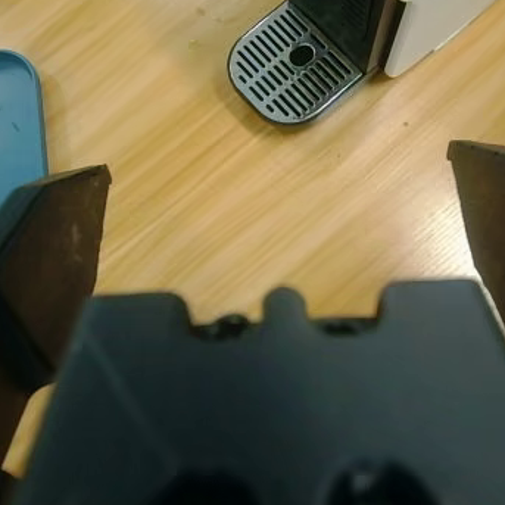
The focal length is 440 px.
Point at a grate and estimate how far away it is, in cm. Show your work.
Pixel: (289, 72)
Edges: (248, 30), (325, 107)
Size in pixels = √((325 − 248)² + (107 − 30)²) = 109 px
Physical size ≈ 8.3 cm
Distance from the camera = focal length × physical size / size in pixels = 440 × 8.3 / 109 = 33.5 cm
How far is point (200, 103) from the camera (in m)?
0.341
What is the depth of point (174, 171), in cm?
33.1
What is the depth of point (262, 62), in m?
0.318
